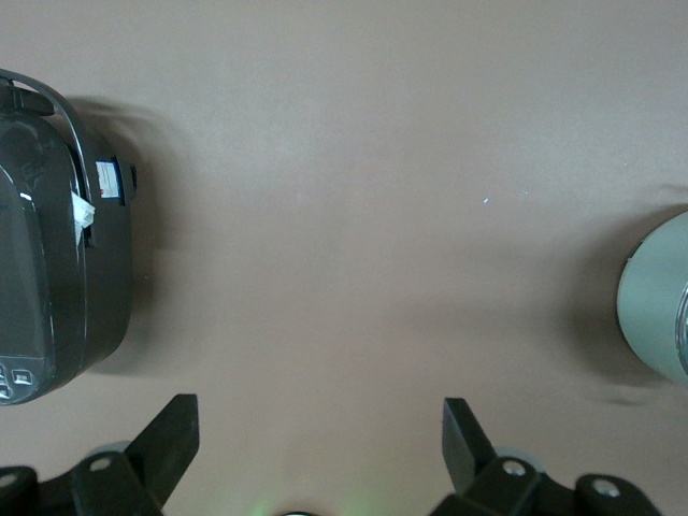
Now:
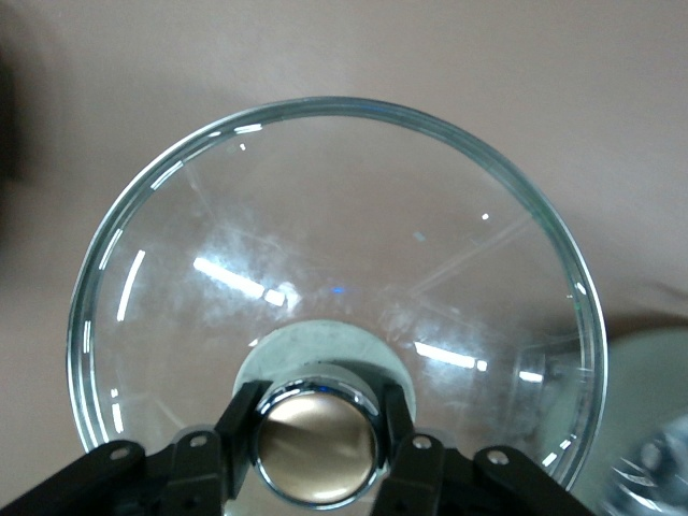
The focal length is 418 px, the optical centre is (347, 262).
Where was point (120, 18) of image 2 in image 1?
[232, 107]
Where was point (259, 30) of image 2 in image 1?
[337, 89]
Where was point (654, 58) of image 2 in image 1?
[613, 37]
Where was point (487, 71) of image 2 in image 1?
[505, 74]
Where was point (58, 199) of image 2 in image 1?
[201, 254]
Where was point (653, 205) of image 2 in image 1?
[645, 132]
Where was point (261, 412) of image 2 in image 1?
moved
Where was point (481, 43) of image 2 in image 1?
[495, 57]
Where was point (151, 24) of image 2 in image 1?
[255, 105]
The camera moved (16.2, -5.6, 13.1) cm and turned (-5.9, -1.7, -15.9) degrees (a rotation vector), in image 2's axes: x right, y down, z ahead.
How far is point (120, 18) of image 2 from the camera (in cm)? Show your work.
Same point in image 1: (232, 107)
Lens distortion: small
Corrected for the turn = (232, 107) rotated by (5.9, 1.7, 15.9) degrees = (295, 32)
Disparity in x = 295 − 120 = 175 px
Pixels from centre = 295 − 347 = -52 px
Depth = (focal length × move right − pixels from centre × move ahead) ÷ disparity = (418 × 16.2 − (-52) × 13.1) ÷ 175 = (6771.6 − (-681.2)) ÷ 175 = 7452.8 ÷ 175 = 42.6 cm
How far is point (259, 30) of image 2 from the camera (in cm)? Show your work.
Same point in image 1: (337, 89)
Lens distortion: small
Corrected for the turn = (337, 89) rotated by (5.9, 1.7, 15.9) degrees = (405, 42)
Disparity in x = 405 − 259 = 146 px
Pixels from centre = 405 − 347 = 58 px
Depth = (focal length × move right − pixels from centre × move ahead) ÷ disparity = (418 × 16.2 − 58 × 13.1) ÷ 146 = (6771.6 − 759.8) ÷ 146 = 6011.8 ÷ 146 = 41.2 cm
